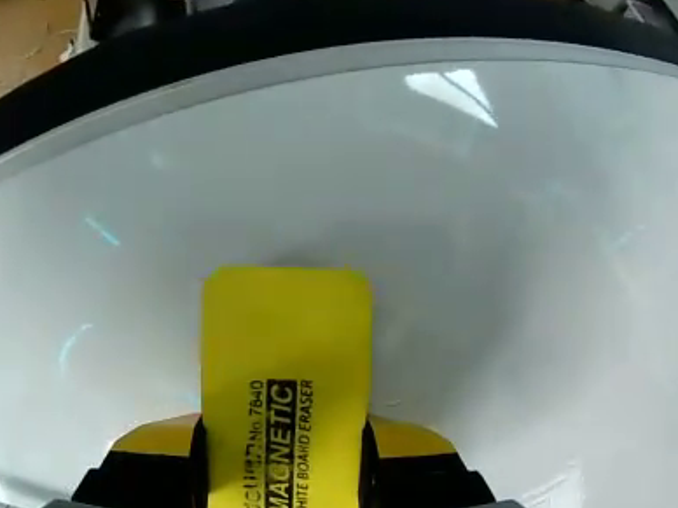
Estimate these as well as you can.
How far is the point at (313, 6) from the eraser @ (287, 419)?
Close to 18.9 centimeters.
What's the distance from my viewpoint to the point at (79, 247)?
12.3 centimeters.
is the eraser @ (287, 419) more distant from the lens than the point at (313, 6)
Write 1 for yes and 0 for no.
0
From the camera's point of view, is the point at (484, 61) or the point at (205, 360) farther away?
The point at (484, 61), it's more distant.
